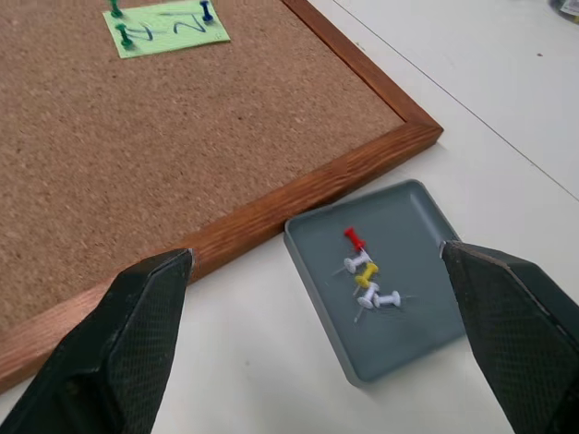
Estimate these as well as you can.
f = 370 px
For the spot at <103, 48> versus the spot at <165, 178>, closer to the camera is the spot at <165, 178>.
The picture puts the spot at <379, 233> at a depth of 21.1 centimetres.
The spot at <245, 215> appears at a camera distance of 19.6 centimetres.
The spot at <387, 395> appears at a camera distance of 17.4 centimetres.
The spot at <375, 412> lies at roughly 17.0 centimetres from the camera.
